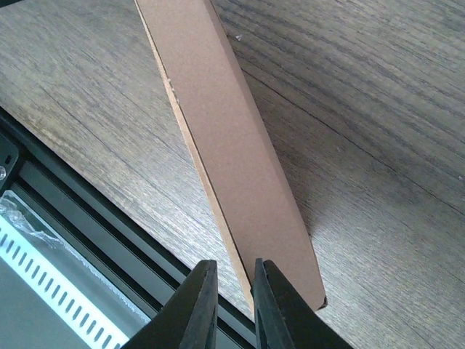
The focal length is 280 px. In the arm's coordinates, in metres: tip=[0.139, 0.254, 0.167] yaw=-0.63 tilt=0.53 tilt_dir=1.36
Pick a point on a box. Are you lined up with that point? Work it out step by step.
Box: pixel (252, 203)
Going straight down, the gripper lands at: (248, 259)
Gap right in the image: about 0.001 m
Gap up in the image: about 0.023 m
Image right, in the arm's axes = (cos(yaw), sin(yaw)) = (cos(-0.63), sin(-0.63)) = (0.808, -0.589)
Image up, in the arm's axes = (-sin(yaw), cos(yaw)) = (0.589, 0.808)
Move = gap right * image right + gap up * image up = 0.001 * (0.808, -0.589) + 0.023 * (0.589, 0.808) = (0.014, 0.018) m
New position = tip + move = (0.139, 0.254) + (0.014, 0.018) = (0.153, 0.272) m
Length of the move = sqrt(0.014^2 + 0.018^2) = 0.023 m
Lined up (within 0.02 m)? 0.023 >= 0.02, so no
